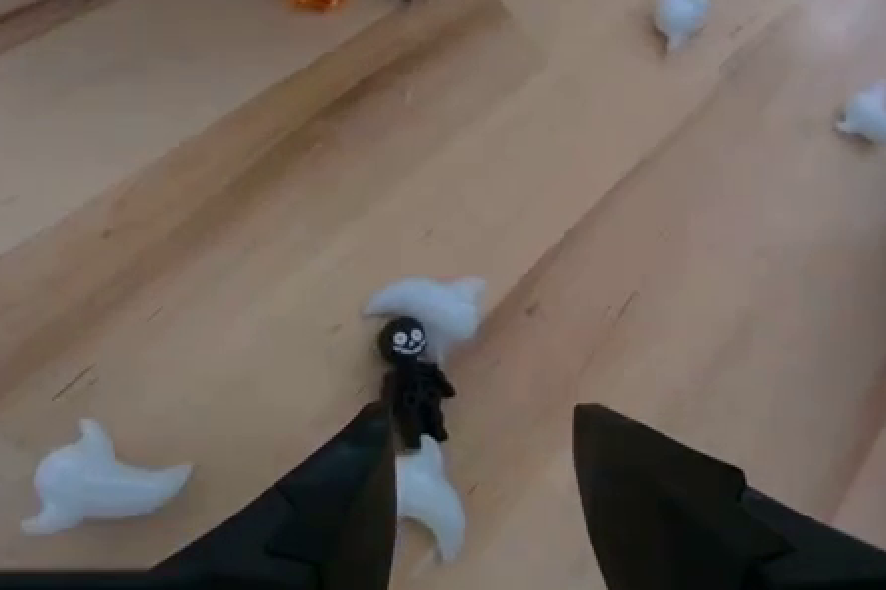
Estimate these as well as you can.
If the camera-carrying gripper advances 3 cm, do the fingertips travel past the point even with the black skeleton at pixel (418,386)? No
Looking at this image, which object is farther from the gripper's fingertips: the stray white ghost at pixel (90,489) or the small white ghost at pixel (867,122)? small white ghost
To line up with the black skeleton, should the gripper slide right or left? left
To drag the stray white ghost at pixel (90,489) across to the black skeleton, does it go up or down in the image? up
